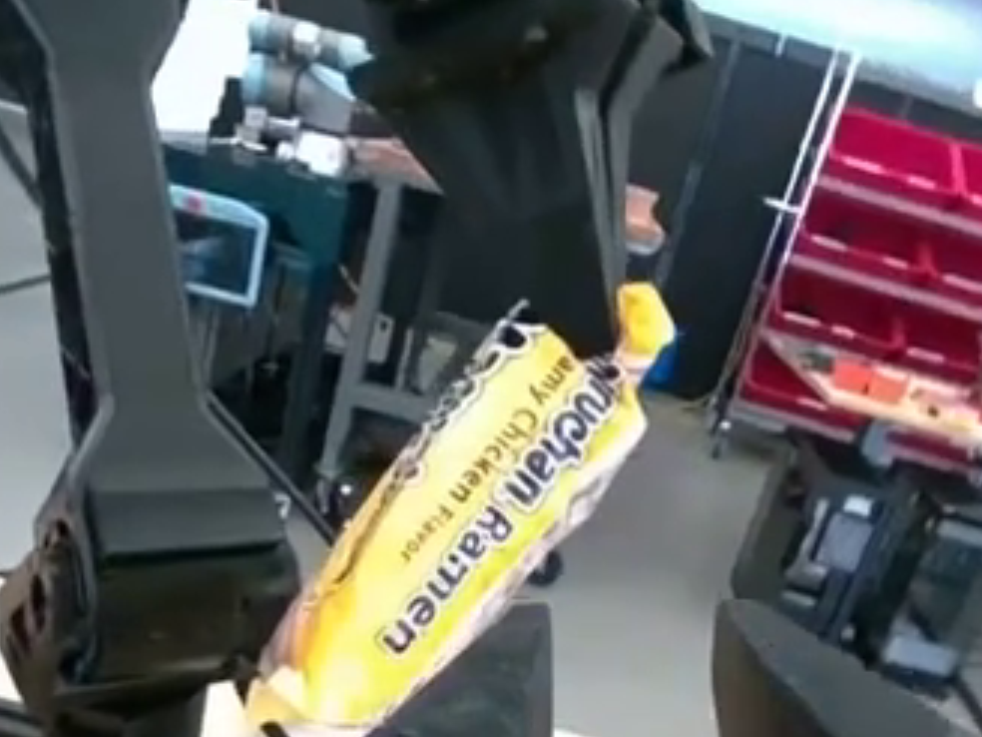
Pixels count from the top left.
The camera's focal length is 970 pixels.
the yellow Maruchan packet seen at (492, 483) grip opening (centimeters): 3.6
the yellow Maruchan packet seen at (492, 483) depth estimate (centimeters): 20.5
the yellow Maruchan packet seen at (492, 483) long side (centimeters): 11.9
